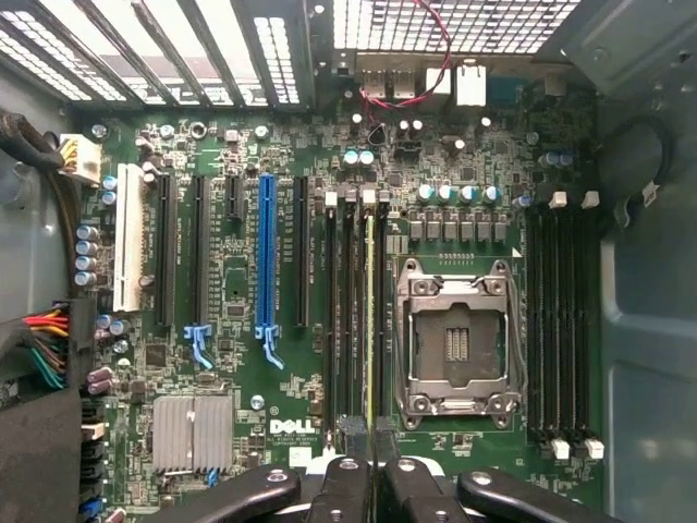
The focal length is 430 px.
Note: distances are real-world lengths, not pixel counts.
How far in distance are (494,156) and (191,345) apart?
22.2cm

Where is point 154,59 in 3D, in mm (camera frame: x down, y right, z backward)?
(-103, -96, -211)

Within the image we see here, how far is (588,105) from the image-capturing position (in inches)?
10.79

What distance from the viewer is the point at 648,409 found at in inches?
8.99

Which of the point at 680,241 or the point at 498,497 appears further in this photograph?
the point at 680,241

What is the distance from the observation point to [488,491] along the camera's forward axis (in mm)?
83

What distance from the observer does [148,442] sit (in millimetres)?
256

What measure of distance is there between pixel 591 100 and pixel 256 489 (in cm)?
30.0

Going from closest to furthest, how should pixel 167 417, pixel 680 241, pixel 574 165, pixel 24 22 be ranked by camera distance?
1. pixel 24 22
2. pixel 680 241
3. pixel 167 417
4. pixel 574 165

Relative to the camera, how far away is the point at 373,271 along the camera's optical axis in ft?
0.862

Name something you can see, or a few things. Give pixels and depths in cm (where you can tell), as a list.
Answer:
- motherboard [234,271]: 26.3 cm
- CPU socket [453,337]: 26.2 cm
- ram [371,328]

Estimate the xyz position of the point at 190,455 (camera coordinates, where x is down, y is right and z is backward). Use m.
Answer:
(0.112, -0.093, -0.252)

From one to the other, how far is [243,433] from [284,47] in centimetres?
21.3

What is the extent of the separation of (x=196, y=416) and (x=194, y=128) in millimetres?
176

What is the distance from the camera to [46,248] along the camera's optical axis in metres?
0.243

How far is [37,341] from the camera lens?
215mm

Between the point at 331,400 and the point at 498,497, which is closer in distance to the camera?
the point at 498,497

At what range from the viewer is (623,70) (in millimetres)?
205
